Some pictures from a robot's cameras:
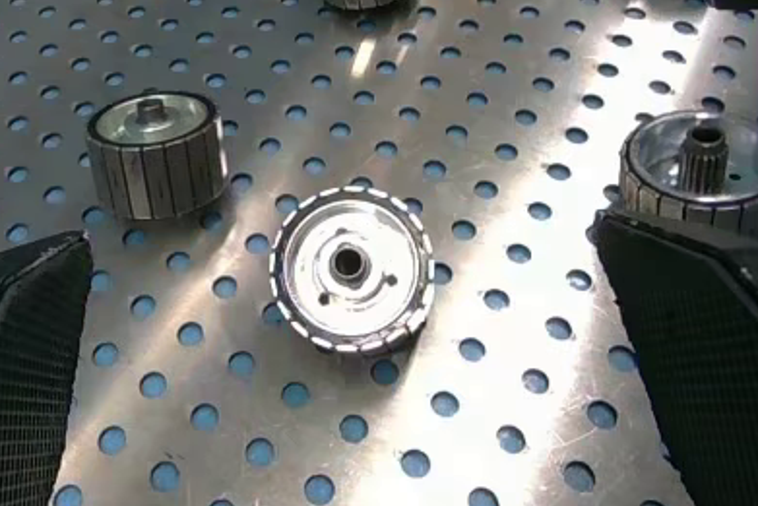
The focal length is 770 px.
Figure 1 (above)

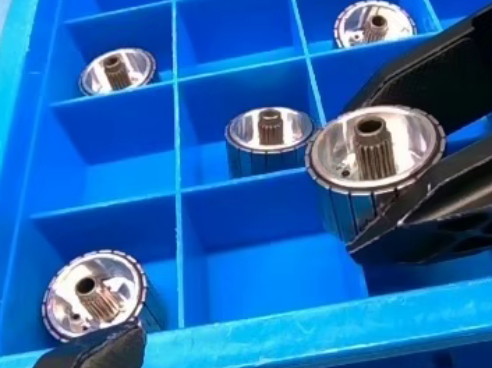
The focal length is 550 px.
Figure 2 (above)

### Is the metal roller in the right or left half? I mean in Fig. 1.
Left.

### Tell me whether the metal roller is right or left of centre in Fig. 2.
Right.

